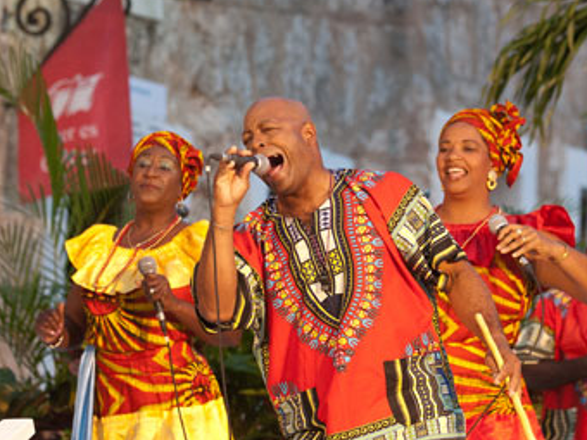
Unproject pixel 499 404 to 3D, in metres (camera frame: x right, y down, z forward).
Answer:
(0.64, 0.57, 9.61)

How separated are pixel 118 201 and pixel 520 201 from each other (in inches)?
394

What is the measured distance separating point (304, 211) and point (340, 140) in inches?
513

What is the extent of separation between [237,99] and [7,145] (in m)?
3.47

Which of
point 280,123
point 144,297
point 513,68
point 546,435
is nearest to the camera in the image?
point 280,123

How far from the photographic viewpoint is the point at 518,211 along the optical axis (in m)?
21.6

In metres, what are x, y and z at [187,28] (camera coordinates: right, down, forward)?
(-0.64, -1.16, 18.78)

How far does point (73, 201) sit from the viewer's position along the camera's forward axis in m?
13.7

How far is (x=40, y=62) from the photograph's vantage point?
53.7 feet

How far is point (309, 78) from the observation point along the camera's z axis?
68.0ft

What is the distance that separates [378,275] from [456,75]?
14.9 m

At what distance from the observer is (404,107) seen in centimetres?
2166

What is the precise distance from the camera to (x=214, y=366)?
13.6 metres

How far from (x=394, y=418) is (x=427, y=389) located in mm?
133

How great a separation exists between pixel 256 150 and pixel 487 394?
6.75 feet

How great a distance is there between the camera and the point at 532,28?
15335 mm

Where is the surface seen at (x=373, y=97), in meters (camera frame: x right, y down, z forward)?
(0.56, -0.85, 21.55)

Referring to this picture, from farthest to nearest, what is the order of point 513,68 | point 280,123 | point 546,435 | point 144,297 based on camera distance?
point 513,68, point 546,435, point 144,297, point 280,123

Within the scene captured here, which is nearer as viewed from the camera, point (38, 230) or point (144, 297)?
point (144, 297)

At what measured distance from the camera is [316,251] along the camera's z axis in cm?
790

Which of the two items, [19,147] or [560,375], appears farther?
[19,147]

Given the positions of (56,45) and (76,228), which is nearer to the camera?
(76,228)

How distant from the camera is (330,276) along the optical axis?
785 cm
